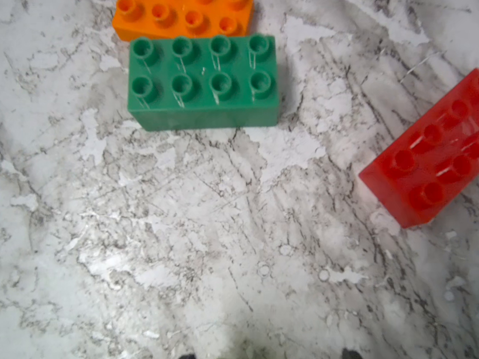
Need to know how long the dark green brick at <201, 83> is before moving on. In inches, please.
Roughly 2.4 inches

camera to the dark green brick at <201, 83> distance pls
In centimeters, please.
Roughly 12.5 centimeters

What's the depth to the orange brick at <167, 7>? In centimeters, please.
Roughly 13.6 centimeters

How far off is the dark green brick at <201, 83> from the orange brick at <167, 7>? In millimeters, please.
Roughly 44 millimeters

